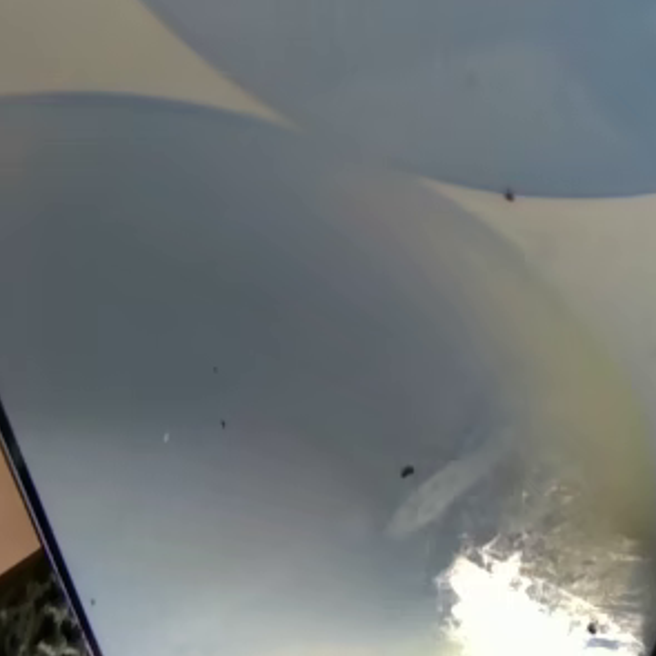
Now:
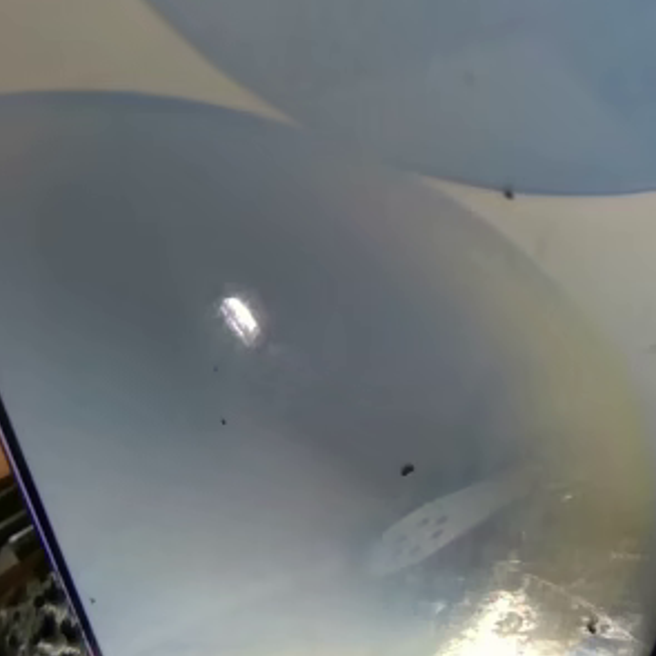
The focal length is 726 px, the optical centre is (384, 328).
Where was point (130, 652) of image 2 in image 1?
moved
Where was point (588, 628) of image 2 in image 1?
moved
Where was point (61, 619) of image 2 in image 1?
on the gripper
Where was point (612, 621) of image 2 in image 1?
moved
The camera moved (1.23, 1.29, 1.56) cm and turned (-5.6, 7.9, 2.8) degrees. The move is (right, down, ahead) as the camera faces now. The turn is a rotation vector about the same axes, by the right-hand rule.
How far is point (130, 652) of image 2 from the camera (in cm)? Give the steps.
In image 1: it moved, so can't triangulate
Estimated depth: about 9.2 cm
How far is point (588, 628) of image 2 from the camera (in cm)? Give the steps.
In image 1: it moved, so can't triangulate
Estimated depth: about 8.7 cm
